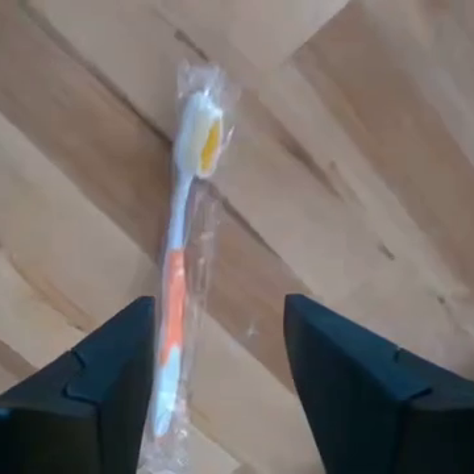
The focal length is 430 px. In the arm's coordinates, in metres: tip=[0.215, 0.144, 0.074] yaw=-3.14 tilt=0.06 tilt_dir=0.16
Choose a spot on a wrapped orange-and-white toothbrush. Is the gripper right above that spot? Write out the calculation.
Wrapped orange-and-white toothbrush: at (178, 244)
Going straight down, the gripper lands at: (223, 213)
Gap right in the picture ≈ -0.019 m
Gap up in the picture ≈ -0.014 m
Picture right, in the arm's axes = (cos(yaw), sin(yaw)) = (cos(-3.14), sin(-3.14)) = (-1.000, -0.002)
Picture up, in the arm's axes = (-sin(yaw), cos(yaw)) = (0.002, -1.000)
Move = gap right × picture right + gap up × picture up = -0.019 × (-1.000, -0.002) + (-0.014) × (0.002, -1.000) = (0.019, 0.014) m
Target = tip + move = (0.215, 0.144) + (0.019, 0.014) = (0.234, 0.158) m
Distance to move = √(0.019² + 0.014²) = 0.024 m
Lined up (within 0.02 m)? 0.024 ≥ 0.02, so no
